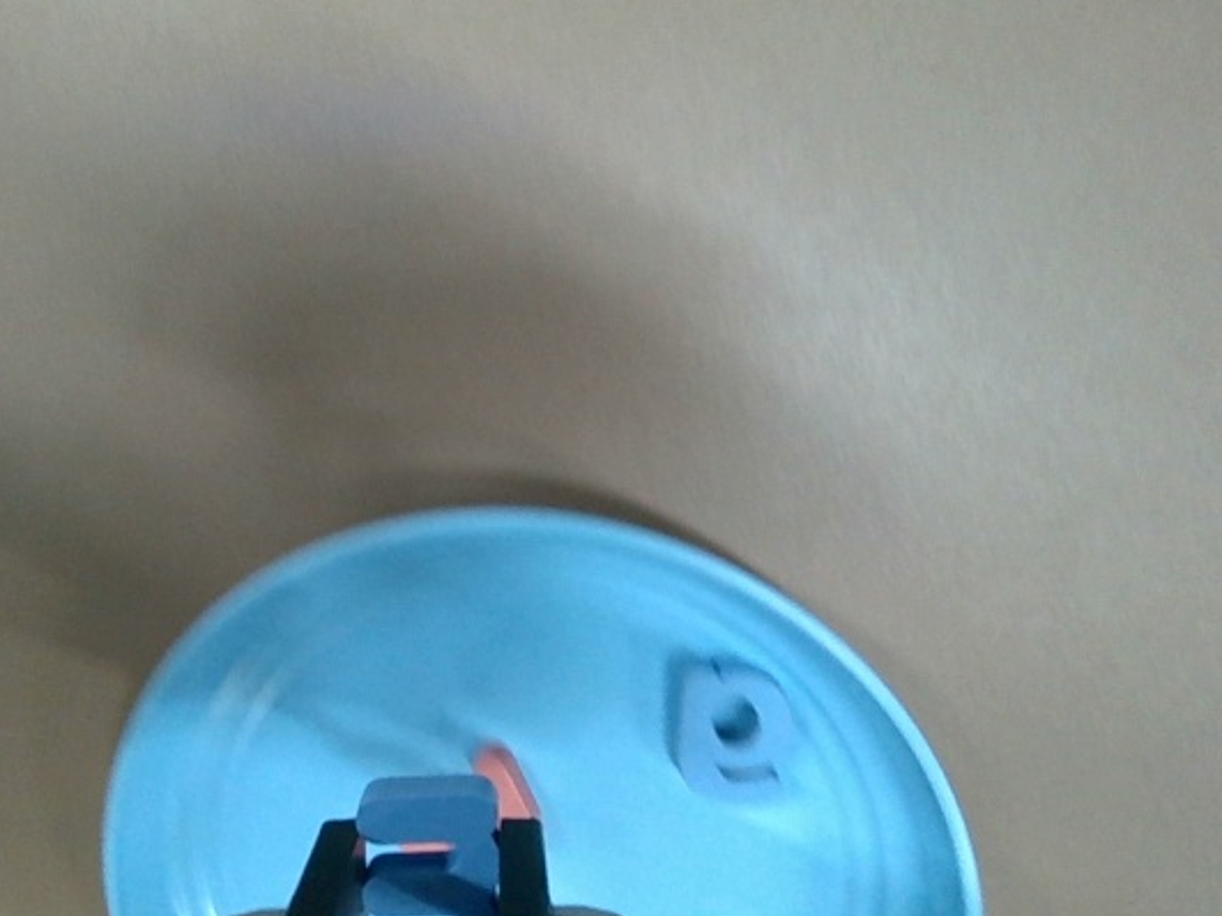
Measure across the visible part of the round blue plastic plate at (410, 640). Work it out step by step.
Actual span: about 17.4 cm
Opposite edges: (135, 714), (959, 817)
Apparent span = sqrt((959 - 135)^2 + (817 - 714)^2) = 830 px
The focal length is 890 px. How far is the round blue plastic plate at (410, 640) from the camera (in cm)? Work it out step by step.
Depth = focal length * actual span / apparent span = 890 * 17.4 / 830 = 18.7 cm
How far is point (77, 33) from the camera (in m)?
0.187
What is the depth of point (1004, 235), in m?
0.171
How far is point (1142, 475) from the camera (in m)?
0.178
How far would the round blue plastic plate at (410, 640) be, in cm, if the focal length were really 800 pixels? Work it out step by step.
Depth = focal length * actual span / apparent span = 800 * 17.4 / 830 = 16.8 cm
